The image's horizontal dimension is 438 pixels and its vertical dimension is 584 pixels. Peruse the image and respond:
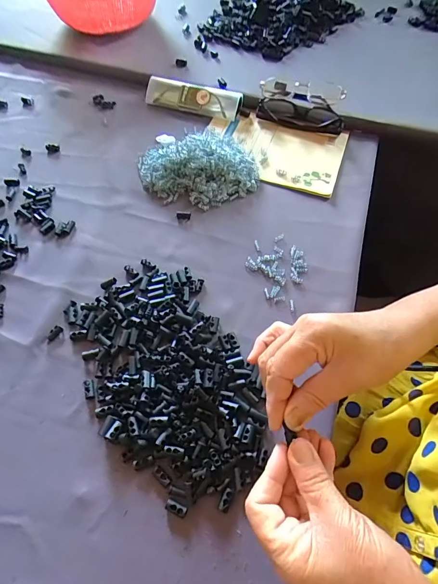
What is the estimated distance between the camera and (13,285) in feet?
1.392

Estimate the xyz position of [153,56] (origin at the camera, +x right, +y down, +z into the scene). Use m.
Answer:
(-0.119, -0.430, 0.662)

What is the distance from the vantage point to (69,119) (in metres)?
0.583

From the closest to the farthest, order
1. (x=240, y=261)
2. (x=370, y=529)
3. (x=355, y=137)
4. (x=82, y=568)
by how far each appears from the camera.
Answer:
(x=370, y=529)
(x=82, y=568)
(x=240, y=261)
(x=355, y=137)

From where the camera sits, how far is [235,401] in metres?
0.351

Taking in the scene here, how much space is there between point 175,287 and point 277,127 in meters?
0.329

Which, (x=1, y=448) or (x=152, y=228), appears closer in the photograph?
(x=1, y=448)

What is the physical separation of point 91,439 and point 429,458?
31.4 cm

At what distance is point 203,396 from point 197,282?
136 mm

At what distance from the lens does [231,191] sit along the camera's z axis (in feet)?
1.619

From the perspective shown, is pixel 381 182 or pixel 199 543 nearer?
pixel 199 543

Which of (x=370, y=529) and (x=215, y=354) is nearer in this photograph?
(x=370, y=529)

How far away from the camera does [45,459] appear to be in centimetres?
33.4

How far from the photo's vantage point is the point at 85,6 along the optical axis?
63.7cm

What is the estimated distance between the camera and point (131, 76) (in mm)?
611

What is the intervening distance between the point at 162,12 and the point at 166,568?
0.869 m

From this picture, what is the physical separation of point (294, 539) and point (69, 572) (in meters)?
0.193

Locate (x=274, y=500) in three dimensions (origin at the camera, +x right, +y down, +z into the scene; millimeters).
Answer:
(38, 143, 249)

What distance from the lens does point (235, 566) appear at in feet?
0.960

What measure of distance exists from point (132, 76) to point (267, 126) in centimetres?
24.8

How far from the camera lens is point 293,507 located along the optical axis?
259mm

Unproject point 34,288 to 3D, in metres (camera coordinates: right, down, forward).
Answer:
(-0.215, -0.004, 0.423)

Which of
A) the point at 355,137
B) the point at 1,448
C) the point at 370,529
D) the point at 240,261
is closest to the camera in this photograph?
the point at 370,529
